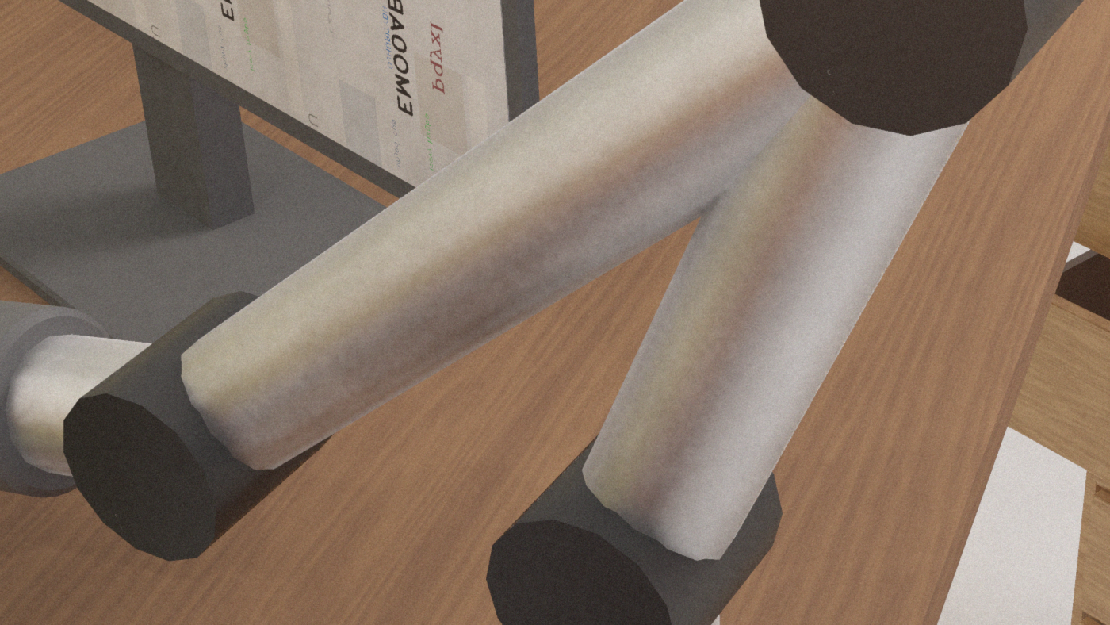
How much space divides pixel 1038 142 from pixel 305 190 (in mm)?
390

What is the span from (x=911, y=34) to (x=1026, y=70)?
30.29 inches

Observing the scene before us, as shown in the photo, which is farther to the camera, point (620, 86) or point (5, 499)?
point (5, 499)

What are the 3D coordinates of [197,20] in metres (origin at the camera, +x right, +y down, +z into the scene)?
(-0.164, -0.134, 0.966)

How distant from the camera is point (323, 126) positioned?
91.0cm

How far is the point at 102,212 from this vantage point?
1086 millimetres

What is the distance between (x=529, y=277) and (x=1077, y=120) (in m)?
0.655

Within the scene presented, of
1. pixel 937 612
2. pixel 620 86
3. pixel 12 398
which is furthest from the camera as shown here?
pixel 937 612

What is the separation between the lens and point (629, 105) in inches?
20.38

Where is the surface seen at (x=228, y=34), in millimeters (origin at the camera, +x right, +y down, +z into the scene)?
(-147, -125, 947)

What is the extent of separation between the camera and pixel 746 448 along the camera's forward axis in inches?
22.10

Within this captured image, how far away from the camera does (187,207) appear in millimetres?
1078

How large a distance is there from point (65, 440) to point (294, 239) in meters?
0.382

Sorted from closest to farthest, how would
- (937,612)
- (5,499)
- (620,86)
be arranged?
1. (620,86)
2. (937,612)
3. (5,499)

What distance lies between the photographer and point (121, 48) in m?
1.284

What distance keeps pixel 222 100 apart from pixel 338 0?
0.636 ft

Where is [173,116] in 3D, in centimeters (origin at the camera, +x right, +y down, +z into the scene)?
(-19.1, -9.8, 105.0)

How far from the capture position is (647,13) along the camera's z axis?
128.9 centimetres

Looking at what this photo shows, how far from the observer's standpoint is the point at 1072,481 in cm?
224.4

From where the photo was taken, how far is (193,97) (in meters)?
1.025

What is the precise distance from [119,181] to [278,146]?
8.8 centimetres

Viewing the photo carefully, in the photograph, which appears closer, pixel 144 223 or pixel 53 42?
pixel 144 223
